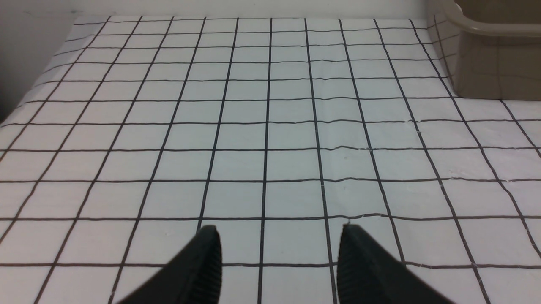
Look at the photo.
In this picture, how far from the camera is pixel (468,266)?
24.8 cm.
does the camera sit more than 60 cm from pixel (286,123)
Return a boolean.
false
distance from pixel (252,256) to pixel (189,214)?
5.8 cm or so.
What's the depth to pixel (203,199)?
It's about 28.9 cm away.
